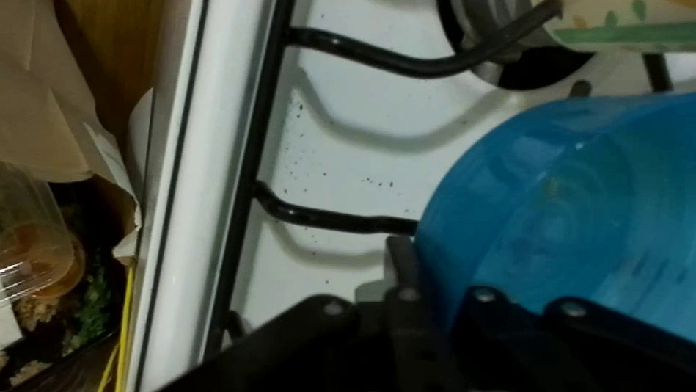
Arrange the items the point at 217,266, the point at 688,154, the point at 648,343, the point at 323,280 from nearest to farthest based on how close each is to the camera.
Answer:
1. the point at 648,343
2. the point at 688,154
3. the point at 217,266
4. the point at 323,280

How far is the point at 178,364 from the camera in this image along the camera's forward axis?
0.730 ft

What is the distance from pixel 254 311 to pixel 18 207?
0.23 meters

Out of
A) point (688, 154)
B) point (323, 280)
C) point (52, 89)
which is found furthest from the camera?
point (52, 89)

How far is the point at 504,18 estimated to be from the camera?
23.3cm

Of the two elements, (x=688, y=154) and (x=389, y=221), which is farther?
(x=389, y=221)

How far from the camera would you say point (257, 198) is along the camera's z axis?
0.20 metres

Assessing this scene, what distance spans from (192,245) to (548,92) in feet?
0.59

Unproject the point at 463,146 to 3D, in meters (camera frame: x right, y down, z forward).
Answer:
(0.054, -0.023, 0.261)

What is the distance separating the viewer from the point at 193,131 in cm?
20.1

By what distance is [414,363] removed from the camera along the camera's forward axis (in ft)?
0.31

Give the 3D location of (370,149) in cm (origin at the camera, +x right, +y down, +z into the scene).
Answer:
(1.0, -2.1, 24.5)

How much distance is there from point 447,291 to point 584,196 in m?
0.08

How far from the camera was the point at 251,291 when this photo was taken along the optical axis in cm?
24.6

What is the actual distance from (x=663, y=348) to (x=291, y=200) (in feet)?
0.52

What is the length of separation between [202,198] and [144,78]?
90.1 centimetres

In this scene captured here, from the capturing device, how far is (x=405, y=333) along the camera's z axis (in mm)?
104

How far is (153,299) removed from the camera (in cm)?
23.7

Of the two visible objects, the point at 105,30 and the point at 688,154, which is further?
the point at 105,30

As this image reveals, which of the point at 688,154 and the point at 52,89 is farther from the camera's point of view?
the point at 52,89

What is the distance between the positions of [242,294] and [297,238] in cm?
3.6

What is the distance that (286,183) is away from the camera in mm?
236

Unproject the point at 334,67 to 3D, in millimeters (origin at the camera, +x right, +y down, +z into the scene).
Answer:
(-6, -53, 228)
